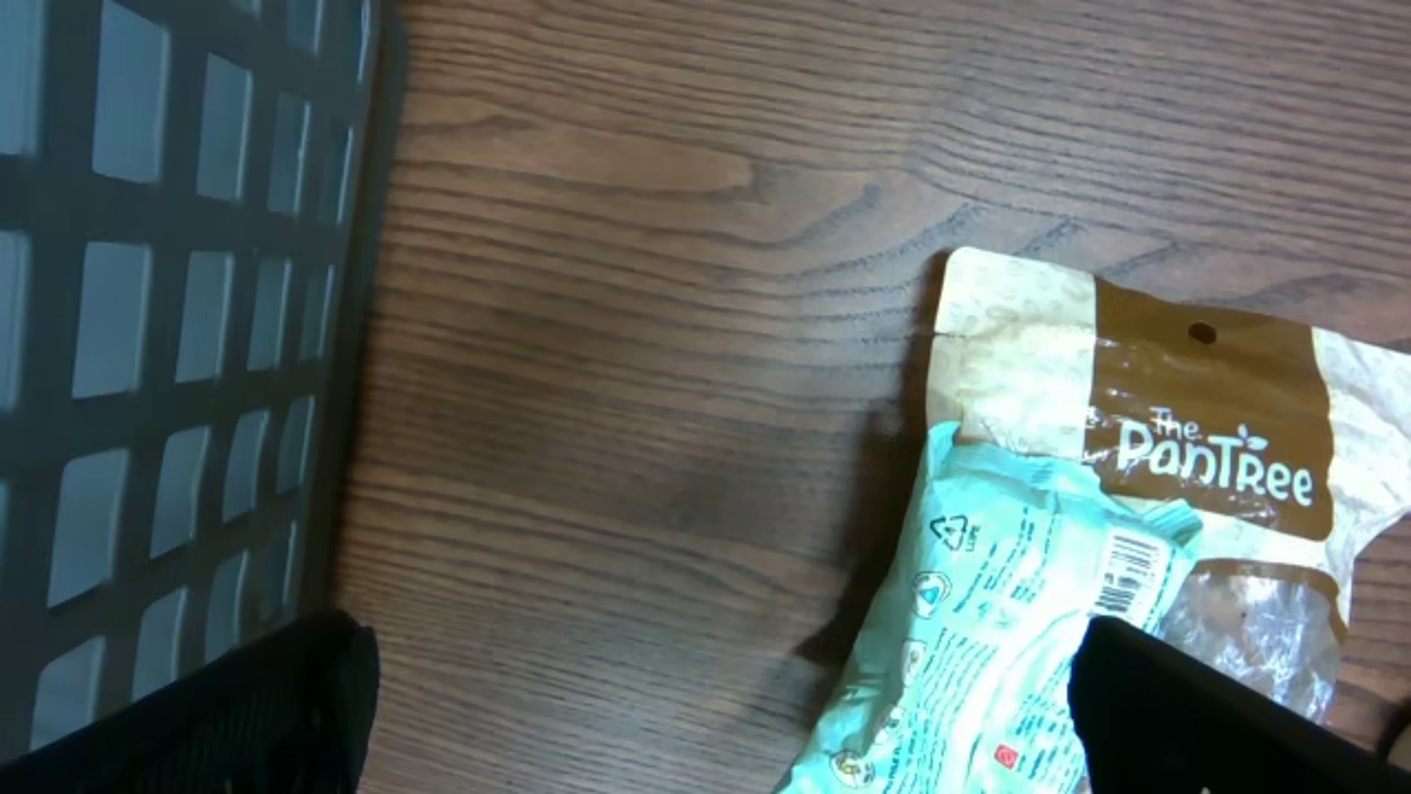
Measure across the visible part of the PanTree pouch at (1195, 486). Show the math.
Actual span ≈ 12.9 cm
Edges: (929, 403), (1369, 540)
Span in pixels = √((1369 − 929)² + (540 − 403)²) = 461 px
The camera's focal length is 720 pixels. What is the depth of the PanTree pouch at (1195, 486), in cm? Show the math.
Depth = focal length × actual span / span in pixels = 720 × 12.9 / 461 = 20.1 cm
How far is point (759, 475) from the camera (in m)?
0.24
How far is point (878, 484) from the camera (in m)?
0.23
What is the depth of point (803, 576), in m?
0.24
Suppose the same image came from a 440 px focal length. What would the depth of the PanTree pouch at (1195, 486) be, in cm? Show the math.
Depth = focal length × actual span / span in pixels = 440 × 12.9 / 461 = 12.3 cm
